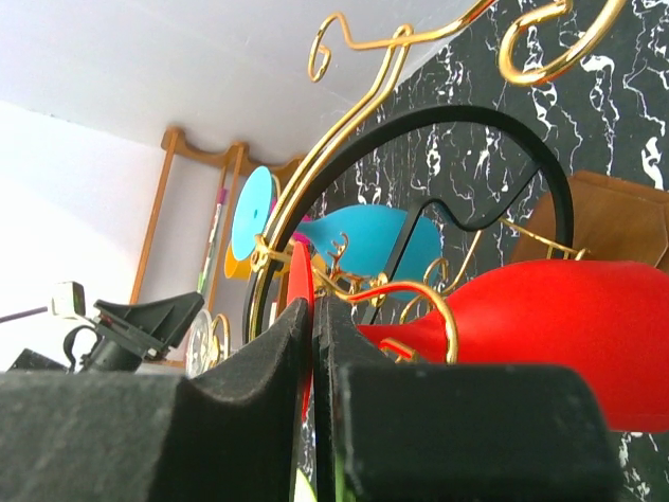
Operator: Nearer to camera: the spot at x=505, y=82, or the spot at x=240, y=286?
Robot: The spot at x=505, y=82
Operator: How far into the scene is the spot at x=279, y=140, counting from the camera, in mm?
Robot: 915 millimetres
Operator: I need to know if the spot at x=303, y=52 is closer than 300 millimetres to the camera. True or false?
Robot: False
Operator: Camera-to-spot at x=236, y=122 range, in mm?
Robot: 869 millimetres
